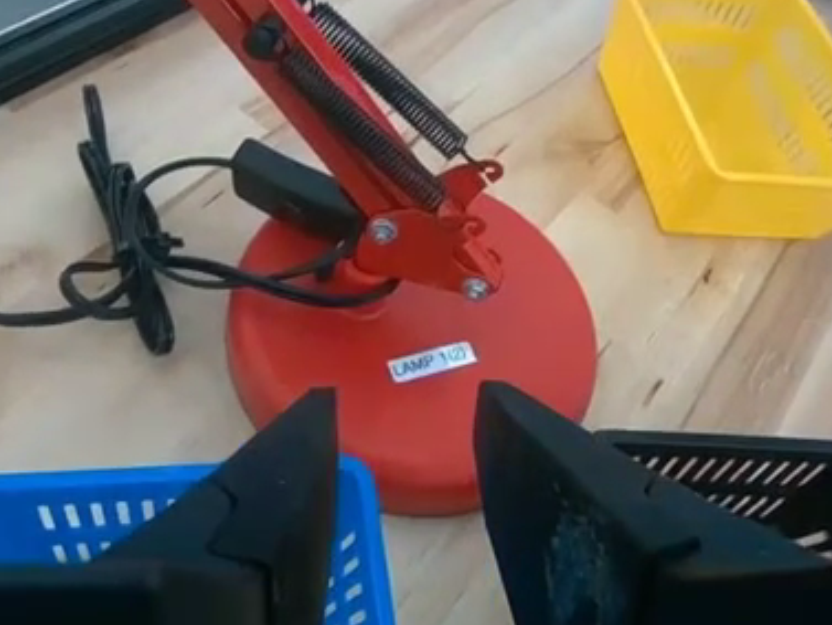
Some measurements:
- Which side of centre would the yellow tray seen at (773, 155) appear on in a copy of this photo wrongly mirrored left-to-right twice, left or right?
= right
- Turned upside down by a half turn, would the image show the blue slatted plastic tray seen at (23, 515) in its left half?
= no
